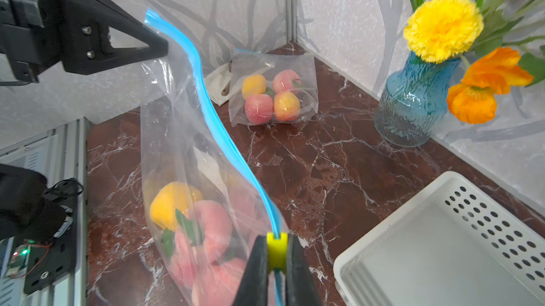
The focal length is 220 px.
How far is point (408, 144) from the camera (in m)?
0.476
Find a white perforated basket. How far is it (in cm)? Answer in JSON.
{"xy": [451, 255], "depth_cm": 34.3}
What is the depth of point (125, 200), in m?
0.452
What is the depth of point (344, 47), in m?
0.662
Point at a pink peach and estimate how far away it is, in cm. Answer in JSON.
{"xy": [287, 76], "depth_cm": 57.4}
